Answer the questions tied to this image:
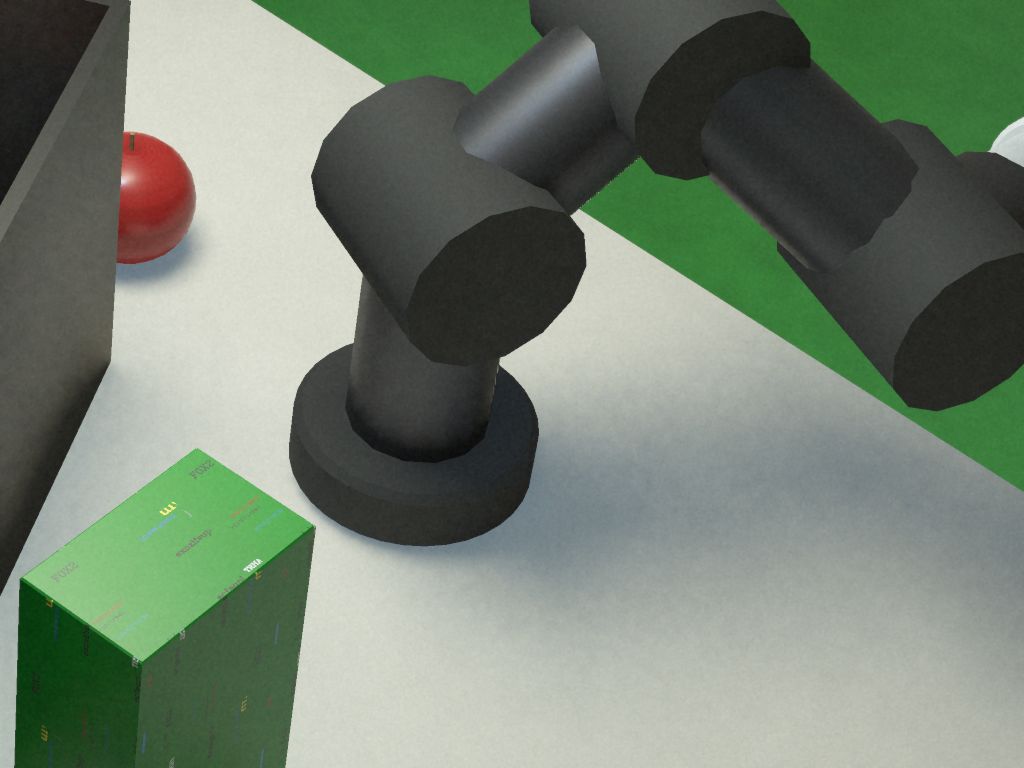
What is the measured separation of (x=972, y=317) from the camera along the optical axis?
1262 millimetres

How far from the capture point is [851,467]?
1.450 meters

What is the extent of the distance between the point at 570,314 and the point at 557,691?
26.3cm

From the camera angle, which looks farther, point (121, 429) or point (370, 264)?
point (121, 429)

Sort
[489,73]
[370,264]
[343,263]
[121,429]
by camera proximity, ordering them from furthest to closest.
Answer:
[489,73]
[343,263]
[121,429]
[370,264]

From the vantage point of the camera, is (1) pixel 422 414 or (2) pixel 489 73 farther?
(2) pixel 489 73

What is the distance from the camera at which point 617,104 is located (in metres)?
1.255

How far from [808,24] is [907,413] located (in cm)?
62.3

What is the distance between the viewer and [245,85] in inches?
63.53

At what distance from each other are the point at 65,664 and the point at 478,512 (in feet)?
1.012

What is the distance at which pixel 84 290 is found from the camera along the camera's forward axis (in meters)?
1.333

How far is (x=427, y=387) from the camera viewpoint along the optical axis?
1.327 m

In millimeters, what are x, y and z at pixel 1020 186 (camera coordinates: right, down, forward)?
(235, -91, 1324)

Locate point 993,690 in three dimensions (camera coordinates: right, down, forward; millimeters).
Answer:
(227, 144, 1350)

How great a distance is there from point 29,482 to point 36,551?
0.038 metres

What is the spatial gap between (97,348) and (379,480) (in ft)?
0.523

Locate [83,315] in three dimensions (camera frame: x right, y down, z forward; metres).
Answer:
(-0.201, -0.032, 1.344)

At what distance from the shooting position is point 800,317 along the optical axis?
2.802 m

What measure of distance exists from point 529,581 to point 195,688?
28.2cm

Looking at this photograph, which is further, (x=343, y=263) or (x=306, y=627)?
(x=343, y=263)

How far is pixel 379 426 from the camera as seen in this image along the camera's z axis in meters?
1.351

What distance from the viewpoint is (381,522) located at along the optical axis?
135.4cm

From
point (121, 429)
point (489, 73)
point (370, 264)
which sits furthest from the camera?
point (489, 73)
